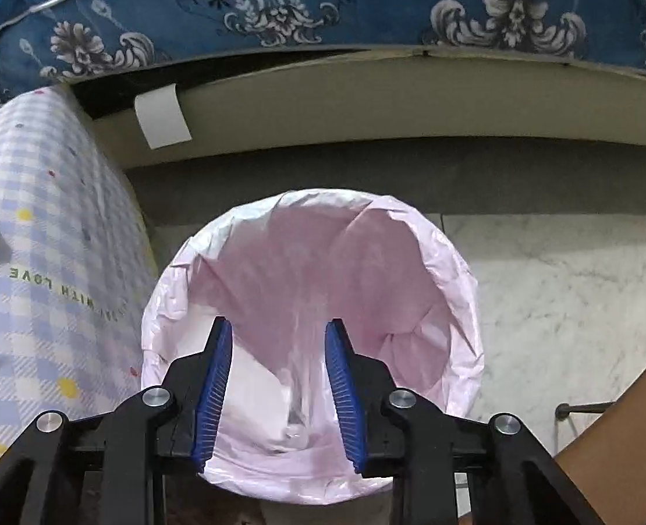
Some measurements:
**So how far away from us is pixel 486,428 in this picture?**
74 mm

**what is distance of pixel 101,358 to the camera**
217 mm

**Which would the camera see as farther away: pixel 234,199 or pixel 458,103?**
pixel 234,199

